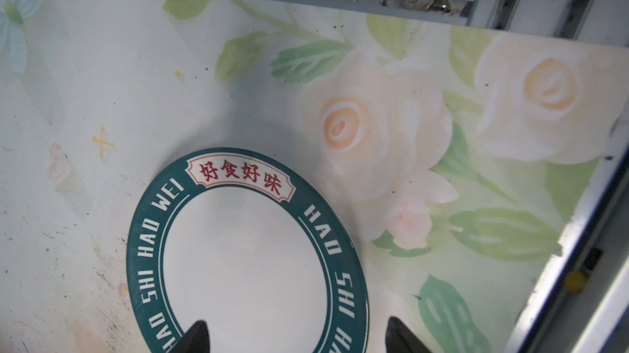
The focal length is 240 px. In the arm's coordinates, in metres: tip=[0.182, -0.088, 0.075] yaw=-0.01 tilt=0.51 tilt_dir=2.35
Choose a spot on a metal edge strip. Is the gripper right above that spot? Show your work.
Metal edge strip: pixel (554, 270)
Where the gripper would land: (325, 270)
Error right in the picture ≈ 0.112 m
Error up in the picture ≈ 0.012 m
Picture right, in the arm's axes = (cos(yaw), sin(yaw)) = (cos(-0.01), sin(-0.01)) = (1.000, -0.010)
Picture up, in the arm's axes = (-sin(yaw), cos(yaw)) = (0.010, 1.000)
Move = error right × picture right + error up × picture up = 0.112 × (1.000, -0.010) + 0.012 × (0.010, 1.000) = (0.112, 0.011) m
Target = tip + move = (0.182, -0.088) + (0.112, 0.011) = (0.294, -0.077) m
Length of the move = √(0.112² + 0.011²) = 0.113 m
Lined up (within 0.02 m)? 0.113 ≥ 0.02, so no
